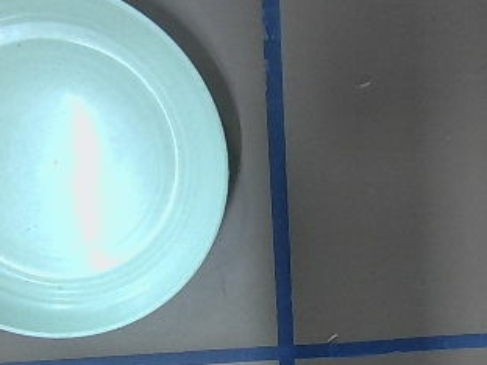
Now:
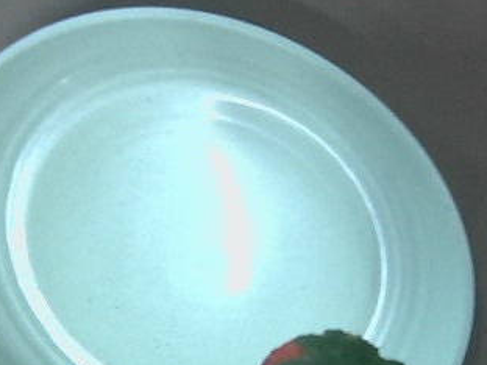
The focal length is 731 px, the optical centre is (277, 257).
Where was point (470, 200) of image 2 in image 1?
[229, 104]
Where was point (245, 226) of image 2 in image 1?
[87, 130]
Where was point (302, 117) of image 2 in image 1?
[117, 49]
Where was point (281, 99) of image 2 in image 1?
[103, 37]
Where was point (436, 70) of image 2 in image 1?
[196, 21]
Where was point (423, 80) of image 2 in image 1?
[190, 27]
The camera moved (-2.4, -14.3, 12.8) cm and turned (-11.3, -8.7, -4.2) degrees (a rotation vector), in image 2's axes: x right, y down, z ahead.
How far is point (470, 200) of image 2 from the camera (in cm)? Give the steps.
In image 1: (229, 104)
Lens distortion: small
Without the rotation = (229, 104) rotated by (11.3, 8.7, 4.2) degrees = (359, -55)
Shift in y = -55 - 200 = -255 px
Pixels from centre = -55 - 257 = -312 px
Depth = (focal length * move down - pixels from centre * move ahead) / shift = (731 * (-14.3) - (-312) * 12.8) / (-255) = (-10453.3 - (-3993.6)) / (-255) = -6459.7 / (-255) = 25.3 cm
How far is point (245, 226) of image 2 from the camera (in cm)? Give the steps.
In image 1: (87, 130)
Lens distortion: small
Without the rotation = (87, 130) rotated by (11.3, 8.7, 4.2) degrees = (210, -31)
Shift in y = -31 - 226 = -257 px
Pixels from centre = -31 - 257 = -288 px
Depth = (focal length * move down - pixels from centre * move ahead) / shift = (731 * (-14.3) - (-288) * 12.8) / (-257) = (-10453.3 - (-3686.4)) / (-257) = -6766.9 / (-257) = 26.3 cm
